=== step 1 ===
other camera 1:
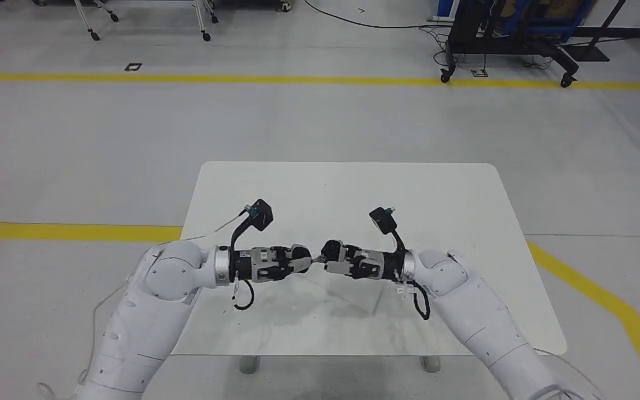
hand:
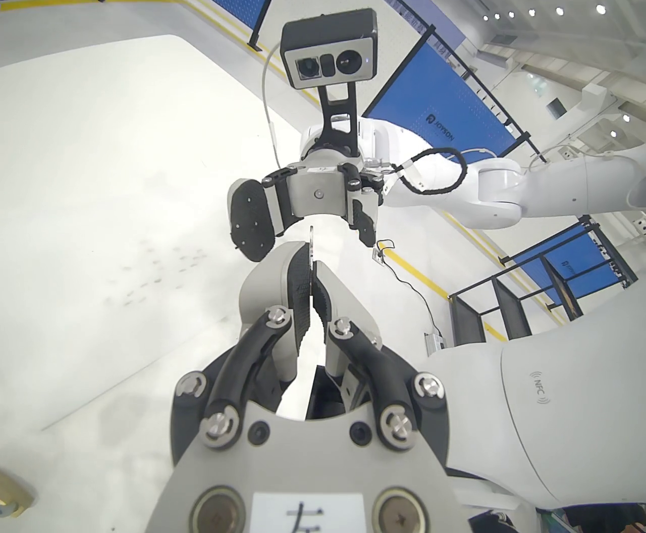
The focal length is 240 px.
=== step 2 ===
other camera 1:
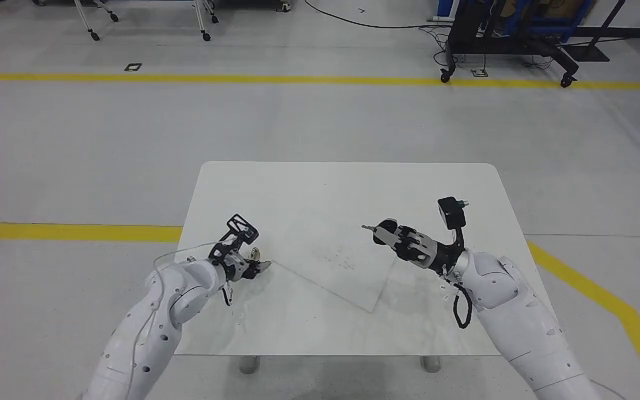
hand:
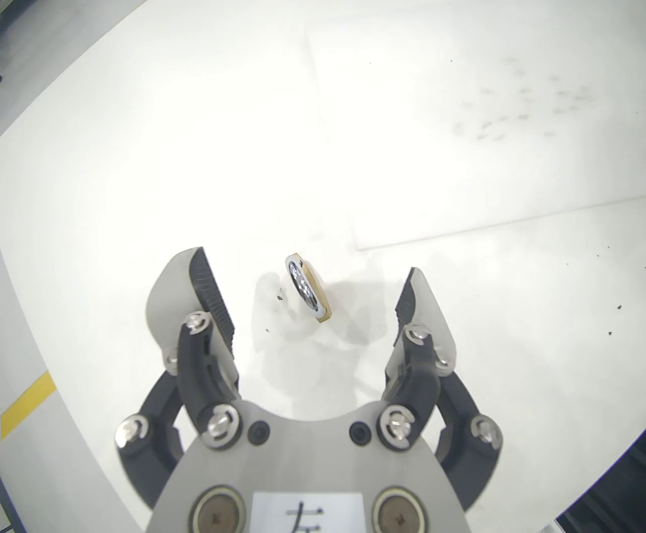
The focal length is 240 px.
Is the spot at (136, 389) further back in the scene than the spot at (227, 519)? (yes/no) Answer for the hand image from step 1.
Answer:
yes
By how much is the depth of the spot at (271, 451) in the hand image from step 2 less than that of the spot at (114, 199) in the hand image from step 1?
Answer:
226 millimeters
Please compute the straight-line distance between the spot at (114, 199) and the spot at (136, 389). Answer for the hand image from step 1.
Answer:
220 millimeters
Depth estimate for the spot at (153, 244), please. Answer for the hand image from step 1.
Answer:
288 millimeters
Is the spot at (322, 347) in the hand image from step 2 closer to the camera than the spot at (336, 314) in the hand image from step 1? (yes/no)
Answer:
no
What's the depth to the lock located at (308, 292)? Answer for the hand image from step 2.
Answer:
117 millimeters
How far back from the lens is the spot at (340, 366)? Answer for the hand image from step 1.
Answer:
88 millimeters
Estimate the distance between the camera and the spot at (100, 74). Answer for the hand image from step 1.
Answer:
349 millimeters
